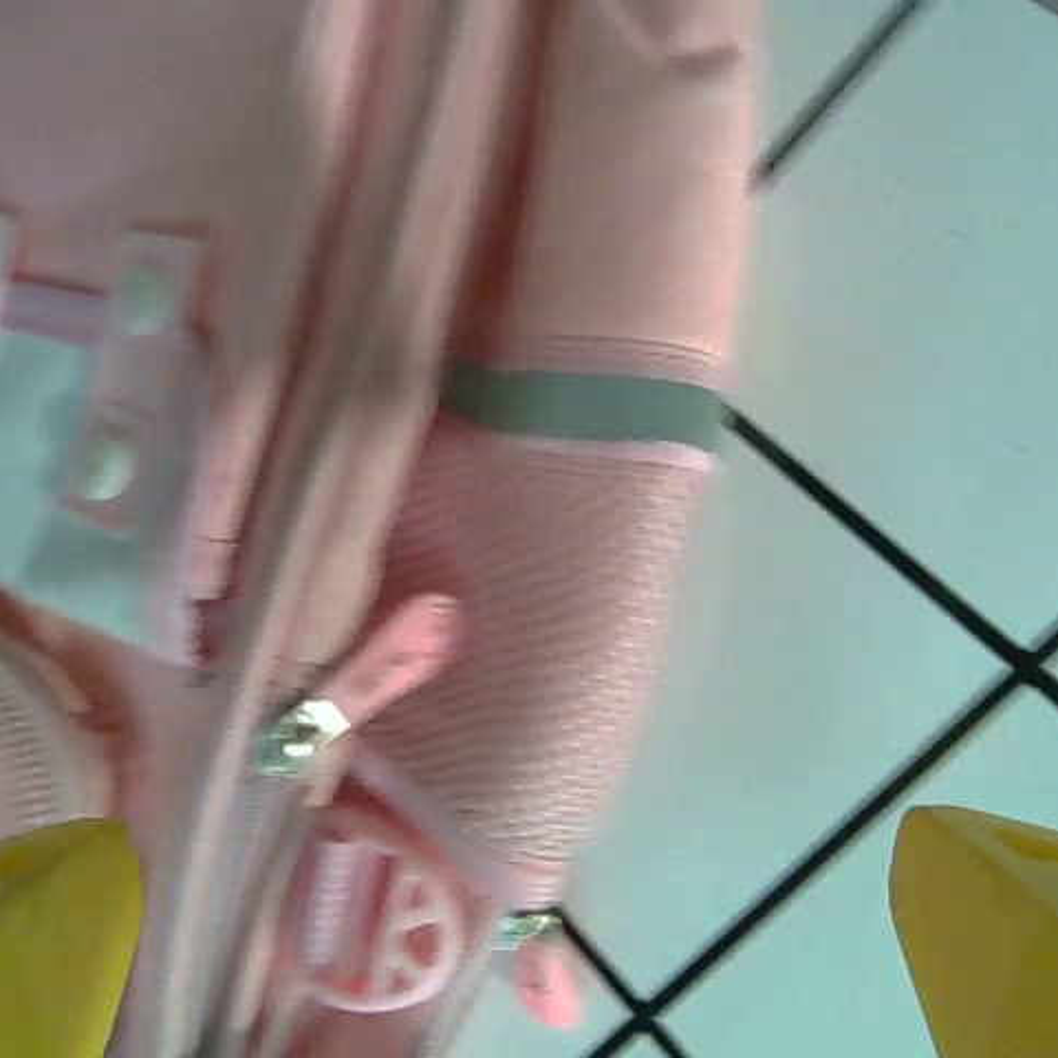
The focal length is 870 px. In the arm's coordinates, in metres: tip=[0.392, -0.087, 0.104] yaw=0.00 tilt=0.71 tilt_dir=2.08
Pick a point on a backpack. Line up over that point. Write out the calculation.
Backpack: at (258, 353)
Going straight down, the gripper lands at: (681, 766)
Gap right in the picture ≈ -0.060 m
Gap up in the picture ≈ 0.077 m
Picture right, in the arm's axes = (cos(yaw), sin(yaw)) = (cos(0.00), sin(0.00)) = (1.000, 0.000)
Picture up, in the arm's axes = (-sin(yaw), cos(yaw)) = (0.000, 1.000)
Move = gap right × picture right + gap up × picture up = -0.060 × (1.000, 0.000) + 0.077 × (0.000, 1.000) = (-0.060, 0.077) m
Goal = tip + move = (0.392, -0.087) + (-0.060, 0.077) = (0.332, -0.010) m
Length of the move = √((-0.060)² + 0.077²) = 0.098 m
Lined up before moving (within 0.02 m)? 0.098 ≥ 0.02, so no
